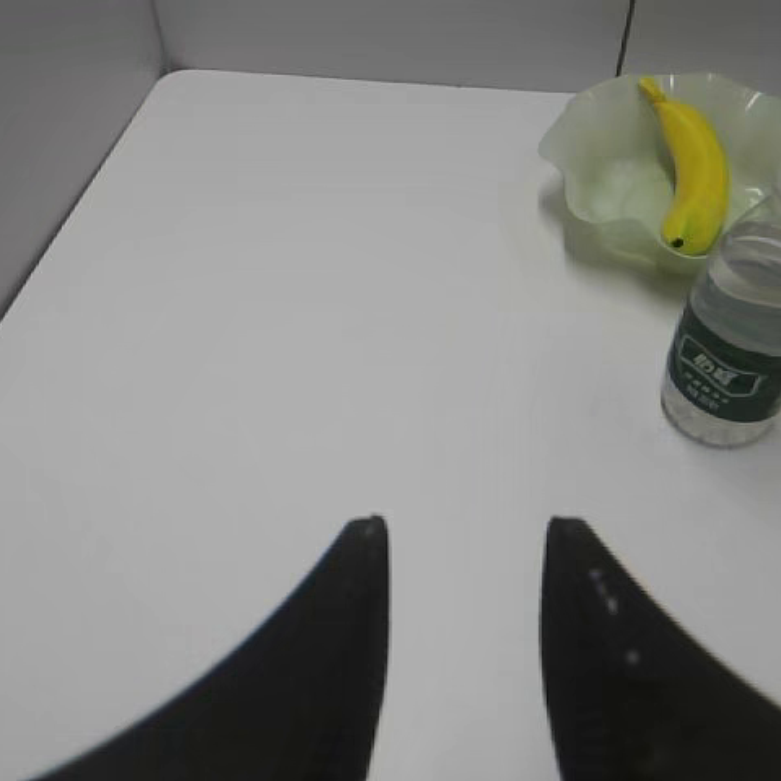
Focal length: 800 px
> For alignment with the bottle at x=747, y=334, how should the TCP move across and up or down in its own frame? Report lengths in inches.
5.4 in to the right, then 1.9 in down
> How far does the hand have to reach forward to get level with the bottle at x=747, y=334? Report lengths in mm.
260 mm
